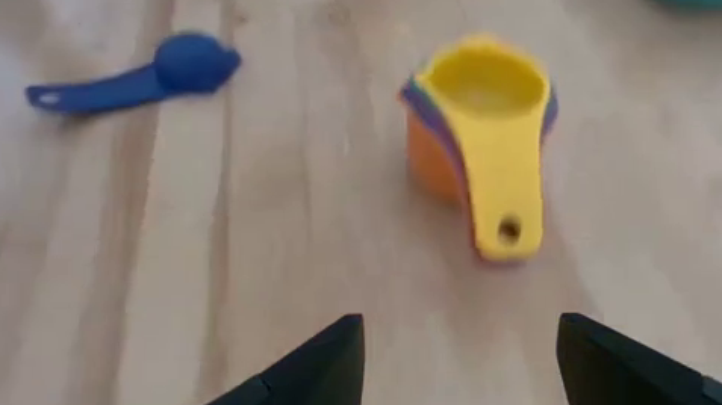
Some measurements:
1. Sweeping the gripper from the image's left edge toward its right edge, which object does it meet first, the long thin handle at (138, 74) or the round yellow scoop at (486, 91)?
the long thin handle
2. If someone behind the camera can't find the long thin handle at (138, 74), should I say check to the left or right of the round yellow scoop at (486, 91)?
left
